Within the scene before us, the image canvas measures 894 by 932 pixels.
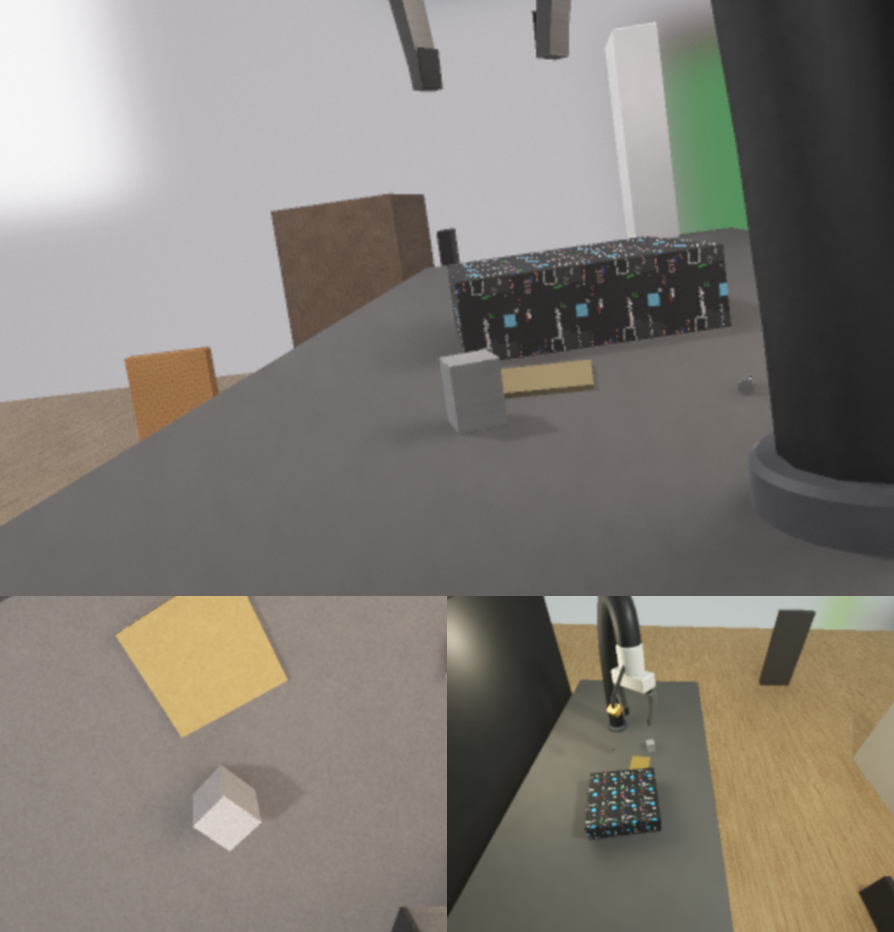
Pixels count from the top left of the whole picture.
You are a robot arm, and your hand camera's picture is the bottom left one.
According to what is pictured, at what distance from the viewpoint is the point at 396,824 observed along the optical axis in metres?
0.365

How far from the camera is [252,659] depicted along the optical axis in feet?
0.980

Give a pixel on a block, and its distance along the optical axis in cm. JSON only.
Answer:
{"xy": [225, 809], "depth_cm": 30.3}

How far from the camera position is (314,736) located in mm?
329

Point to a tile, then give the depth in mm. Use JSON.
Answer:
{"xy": [204, 651], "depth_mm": 295}

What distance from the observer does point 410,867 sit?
385 millimetres

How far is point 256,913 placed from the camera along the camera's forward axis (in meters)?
0.403

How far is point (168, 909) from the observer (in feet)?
1.300

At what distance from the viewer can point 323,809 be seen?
1.168 ft

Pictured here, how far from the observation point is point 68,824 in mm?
352
